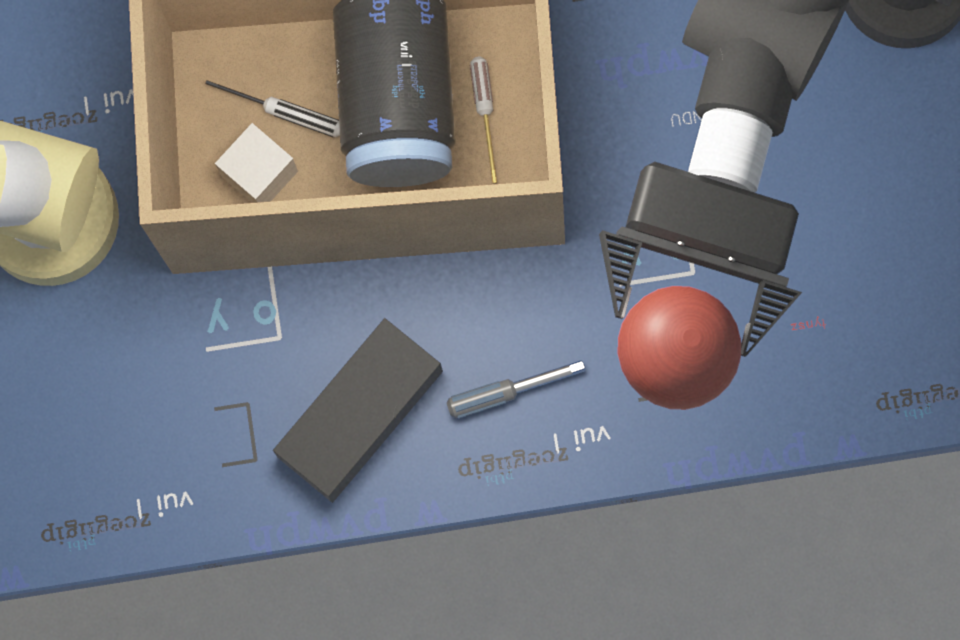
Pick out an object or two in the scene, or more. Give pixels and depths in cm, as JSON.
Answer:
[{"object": "block", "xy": [358, 410], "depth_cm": 225.8}]

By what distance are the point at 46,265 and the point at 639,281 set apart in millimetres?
448

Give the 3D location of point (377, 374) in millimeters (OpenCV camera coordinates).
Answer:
(-76, 41, 2263)

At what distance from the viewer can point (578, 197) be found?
91.37 inches

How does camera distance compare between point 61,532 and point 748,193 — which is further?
point 61,532

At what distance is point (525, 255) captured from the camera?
2.314 m

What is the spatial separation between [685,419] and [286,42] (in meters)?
0.425

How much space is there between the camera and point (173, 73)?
7.696 feet

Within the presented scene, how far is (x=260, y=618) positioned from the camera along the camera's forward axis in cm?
315.3

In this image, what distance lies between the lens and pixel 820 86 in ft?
7.646

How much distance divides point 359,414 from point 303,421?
4.2 centimetres

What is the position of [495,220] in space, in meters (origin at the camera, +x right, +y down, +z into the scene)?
(0.011, -0.073, 2.220)

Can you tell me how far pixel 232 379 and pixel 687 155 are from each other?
1.267 ft

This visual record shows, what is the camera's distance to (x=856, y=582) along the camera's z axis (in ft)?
10.289

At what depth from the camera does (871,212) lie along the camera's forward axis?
231.0 cm

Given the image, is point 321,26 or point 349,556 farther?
point 349,556

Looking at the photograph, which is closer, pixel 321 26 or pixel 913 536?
pixel 321 26

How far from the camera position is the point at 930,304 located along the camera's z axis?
2.294 m
